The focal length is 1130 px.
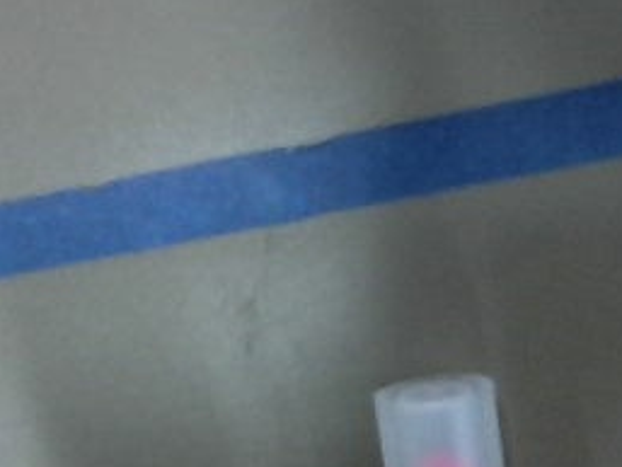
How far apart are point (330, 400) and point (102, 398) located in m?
0.033

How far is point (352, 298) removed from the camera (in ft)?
0.516

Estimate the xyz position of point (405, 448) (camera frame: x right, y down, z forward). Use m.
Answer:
(0.013, 0.029, 0.150)

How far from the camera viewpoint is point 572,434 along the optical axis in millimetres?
155

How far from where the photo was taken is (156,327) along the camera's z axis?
6.37 inches

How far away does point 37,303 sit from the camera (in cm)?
16.4

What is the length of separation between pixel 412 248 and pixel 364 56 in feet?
0.087

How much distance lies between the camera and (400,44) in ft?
0.493

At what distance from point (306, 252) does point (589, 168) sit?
40 mm

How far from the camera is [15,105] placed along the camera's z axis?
0.522 ft

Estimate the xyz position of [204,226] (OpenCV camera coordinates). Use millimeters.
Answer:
(-15, -1, 158)

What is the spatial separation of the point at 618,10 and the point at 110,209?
74 millimetres

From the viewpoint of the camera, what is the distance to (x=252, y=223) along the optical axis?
0.516 ft

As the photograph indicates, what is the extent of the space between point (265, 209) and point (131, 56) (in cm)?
2.7

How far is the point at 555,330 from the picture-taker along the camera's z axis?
15.4 centimetres

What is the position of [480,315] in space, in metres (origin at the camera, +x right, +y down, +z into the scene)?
(0.023, 0.011, 0.155)

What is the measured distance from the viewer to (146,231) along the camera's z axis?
160 mm
